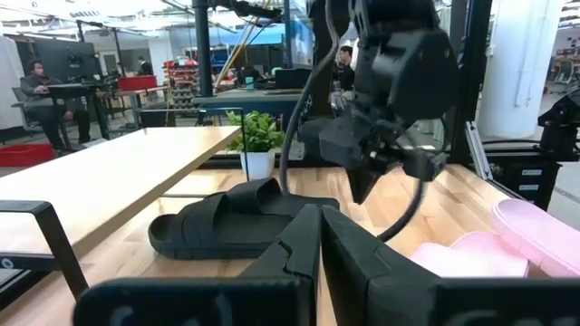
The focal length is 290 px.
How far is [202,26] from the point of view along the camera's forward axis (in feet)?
3.608

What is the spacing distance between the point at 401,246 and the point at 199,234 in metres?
0.295

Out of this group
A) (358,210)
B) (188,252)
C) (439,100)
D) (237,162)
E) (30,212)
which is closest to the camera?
(30,212)

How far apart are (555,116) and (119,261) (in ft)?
3.528

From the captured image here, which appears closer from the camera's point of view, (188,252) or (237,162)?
(188,252)

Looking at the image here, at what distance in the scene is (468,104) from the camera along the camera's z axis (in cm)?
69.7

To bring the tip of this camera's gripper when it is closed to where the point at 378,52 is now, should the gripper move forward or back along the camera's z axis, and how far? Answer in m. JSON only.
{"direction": "forward", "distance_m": 0.195}

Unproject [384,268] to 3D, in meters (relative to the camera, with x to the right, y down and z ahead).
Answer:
(0.019, 0.021, 0.061)

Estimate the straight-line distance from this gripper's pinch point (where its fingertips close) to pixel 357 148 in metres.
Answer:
0.211

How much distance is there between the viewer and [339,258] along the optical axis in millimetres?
75

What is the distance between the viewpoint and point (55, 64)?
3.334 m

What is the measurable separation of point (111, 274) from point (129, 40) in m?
4.337

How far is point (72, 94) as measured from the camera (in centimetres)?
342.5

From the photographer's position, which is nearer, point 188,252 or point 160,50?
point 188,252

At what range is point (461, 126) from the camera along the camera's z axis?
718 mm

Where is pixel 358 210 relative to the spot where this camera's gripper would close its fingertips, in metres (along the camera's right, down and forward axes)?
(0.112, 0.064, 0.436)

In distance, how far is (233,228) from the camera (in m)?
0.470

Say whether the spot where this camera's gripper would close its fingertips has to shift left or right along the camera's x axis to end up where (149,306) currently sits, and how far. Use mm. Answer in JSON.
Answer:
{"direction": "left", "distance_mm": 28}

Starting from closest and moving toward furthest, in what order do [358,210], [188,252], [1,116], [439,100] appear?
1. [439,100]
2. [188,252]
3. [358,210]
4. [1,116]

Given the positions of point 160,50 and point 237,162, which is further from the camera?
point 160,50

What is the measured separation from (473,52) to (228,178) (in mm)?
637

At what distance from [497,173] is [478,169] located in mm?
241

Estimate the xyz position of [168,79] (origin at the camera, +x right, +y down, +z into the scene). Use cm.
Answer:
(-170.3, -118.9, 399.5)

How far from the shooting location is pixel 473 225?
1.574 feet

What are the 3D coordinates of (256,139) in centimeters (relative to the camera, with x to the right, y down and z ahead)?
(-8.7, -6.3, 70.3)

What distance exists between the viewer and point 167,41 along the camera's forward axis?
3910mm

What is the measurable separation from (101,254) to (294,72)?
1102mm
